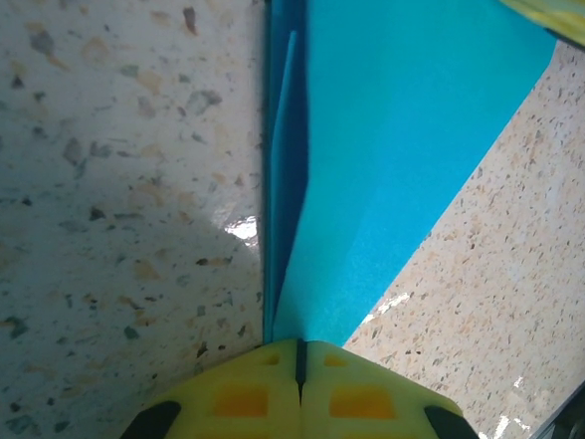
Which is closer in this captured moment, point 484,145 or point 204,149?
point 204,149

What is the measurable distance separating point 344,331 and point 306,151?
0.051 meters

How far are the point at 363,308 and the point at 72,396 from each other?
0.226ft

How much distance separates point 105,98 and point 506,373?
0.205 m

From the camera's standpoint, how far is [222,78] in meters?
0.064

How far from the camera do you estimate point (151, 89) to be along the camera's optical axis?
58 mm

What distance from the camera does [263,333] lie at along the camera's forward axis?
0.284ft

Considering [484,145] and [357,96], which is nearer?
[357,96]

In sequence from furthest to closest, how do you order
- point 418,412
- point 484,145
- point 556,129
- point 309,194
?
point 556,129 → point 484,145 → point 309,194 → point 418,412

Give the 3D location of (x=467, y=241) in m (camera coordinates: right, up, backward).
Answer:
(0.057, -0.007, -0.125)

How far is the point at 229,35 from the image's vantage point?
0.204ft

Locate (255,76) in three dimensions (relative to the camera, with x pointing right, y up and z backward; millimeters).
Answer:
(-6, 25, -67)

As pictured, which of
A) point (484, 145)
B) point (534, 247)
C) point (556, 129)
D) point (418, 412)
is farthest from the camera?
point (534, 247)

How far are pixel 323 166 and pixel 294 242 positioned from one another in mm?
18

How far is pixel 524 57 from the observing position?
0.364 feet

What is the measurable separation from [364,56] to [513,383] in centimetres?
19.1

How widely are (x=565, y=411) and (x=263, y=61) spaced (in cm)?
33.1

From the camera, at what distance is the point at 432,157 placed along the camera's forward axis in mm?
104

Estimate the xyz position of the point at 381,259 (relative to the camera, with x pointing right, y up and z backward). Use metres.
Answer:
(0.024, -0.011, -0.103)

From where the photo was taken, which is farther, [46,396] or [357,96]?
[357,96]

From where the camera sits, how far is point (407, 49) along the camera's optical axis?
89mm

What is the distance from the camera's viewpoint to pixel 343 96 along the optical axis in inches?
3.23

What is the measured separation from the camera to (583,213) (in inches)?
6.95
